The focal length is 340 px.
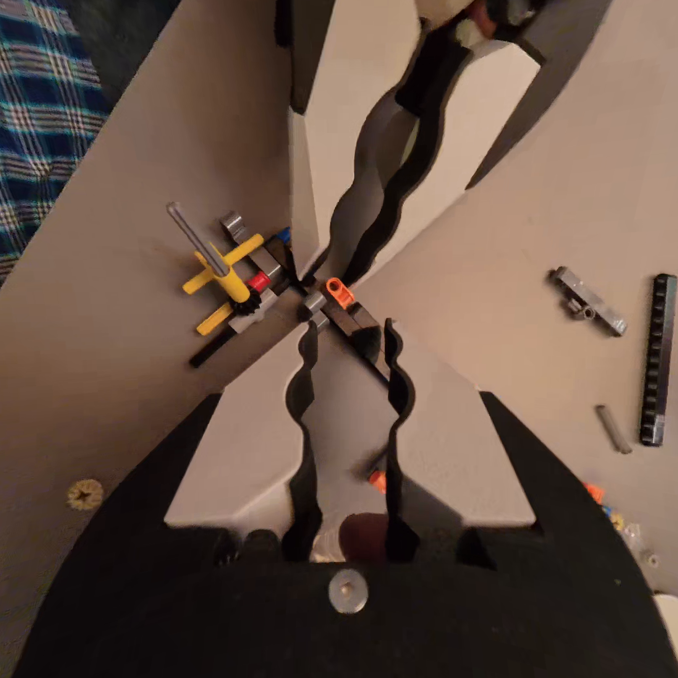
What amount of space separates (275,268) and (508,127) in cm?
10.5

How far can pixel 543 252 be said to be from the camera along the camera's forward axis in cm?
19.0

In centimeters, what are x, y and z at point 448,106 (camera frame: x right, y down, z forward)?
(3.5, -7.4, 11.2)

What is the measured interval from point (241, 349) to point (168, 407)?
4.0 cm

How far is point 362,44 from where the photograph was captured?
98mm

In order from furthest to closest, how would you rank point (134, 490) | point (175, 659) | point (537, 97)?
point (537, 97) → point (134, 490) → point (175, 659)

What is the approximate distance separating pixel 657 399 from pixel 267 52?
10.96 inches

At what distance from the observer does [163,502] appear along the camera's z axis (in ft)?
0.212

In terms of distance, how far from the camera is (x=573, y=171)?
0.195m

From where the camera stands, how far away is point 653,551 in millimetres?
191

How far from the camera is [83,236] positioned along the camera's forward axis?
151 mm

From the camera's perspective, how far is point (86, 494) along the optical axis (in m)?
0.143

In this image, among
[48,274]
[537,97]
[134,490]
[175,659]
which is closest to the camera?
[175,659]

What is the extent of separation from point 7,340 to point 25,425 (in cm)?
3.6

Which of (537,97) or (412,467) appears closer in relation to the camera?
(412,467)

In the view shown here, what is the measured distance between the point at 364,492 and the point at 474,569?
0.123 metres

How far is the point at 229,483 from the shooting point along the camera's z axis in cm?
6.8

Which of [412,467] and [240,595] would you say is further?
[412,467]

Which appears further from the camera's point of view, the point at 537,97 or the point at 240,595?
the point at 537,97

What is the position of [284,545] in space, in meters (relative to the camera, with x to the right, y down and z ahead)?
(-0.026, 0.098, 0.154)

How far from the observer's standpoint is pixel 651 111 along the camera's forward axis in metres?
0.207

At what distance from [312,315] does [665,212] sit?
0.228 m

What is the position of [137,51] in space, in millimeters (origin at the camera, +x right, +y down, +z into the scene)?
(-99, -139, 179)
